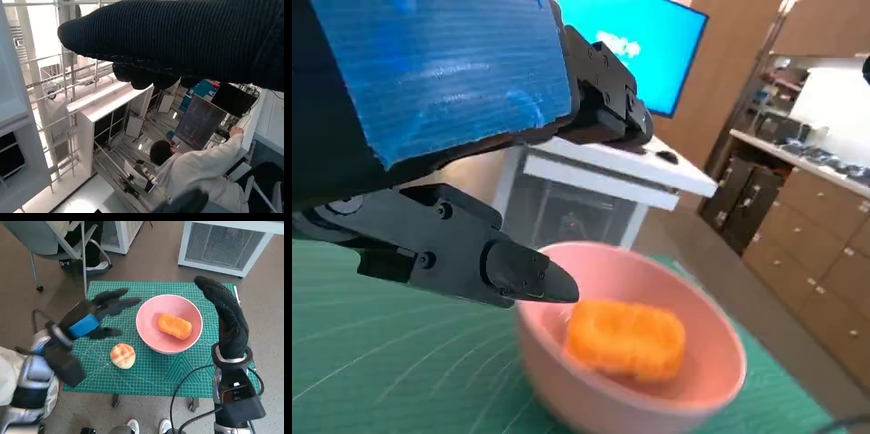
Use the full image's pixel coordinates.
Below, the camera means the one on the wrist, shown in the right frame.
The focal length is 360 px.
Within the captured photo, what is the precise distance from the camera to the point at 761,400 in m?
0.39

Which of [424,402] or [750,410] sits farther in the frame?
[750,410]

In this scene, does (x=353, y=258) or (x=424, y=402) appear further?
(x=353, y=258)

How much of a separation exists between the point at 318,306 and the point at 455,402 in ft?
0.49

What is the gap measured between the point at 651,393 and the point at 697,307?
3.89 inches

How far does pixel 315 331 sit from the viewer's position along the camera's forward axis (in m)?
0.28

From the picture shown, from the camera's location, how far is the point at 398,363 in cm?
28.0

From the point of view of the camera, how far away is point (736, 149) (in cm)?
351.1

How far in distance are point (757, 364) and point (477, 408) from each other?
0.35 m

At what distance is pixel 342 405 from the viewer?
0.780 feet

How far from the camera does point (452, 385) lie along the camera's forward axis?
0.28 meters

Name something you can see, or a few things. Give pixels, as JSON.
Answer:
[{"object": "bowl", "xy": [633, 384]}]

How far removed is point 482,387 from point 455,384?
2.2 centimetres

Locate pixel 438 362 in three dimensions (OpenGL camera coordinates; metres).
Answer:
(-0.118, -0.119, -0.294)

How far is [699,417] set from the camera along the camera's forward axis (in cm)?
22.5

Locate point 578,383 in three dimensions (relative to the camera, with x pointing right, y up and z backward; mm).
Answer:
(-1, -103, -221)

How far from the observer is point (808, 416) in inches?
15.27
